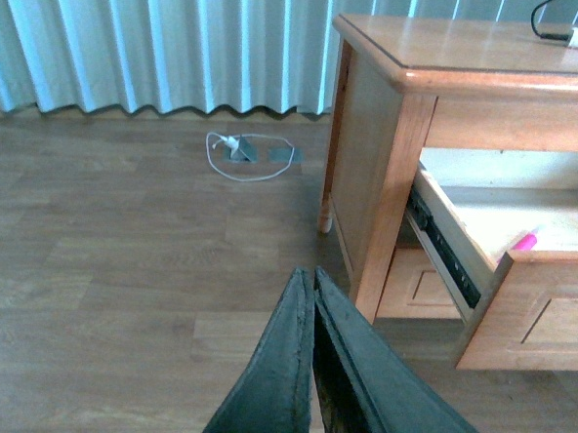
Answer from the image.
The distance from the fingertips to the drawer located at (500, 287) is 27 centimeters.
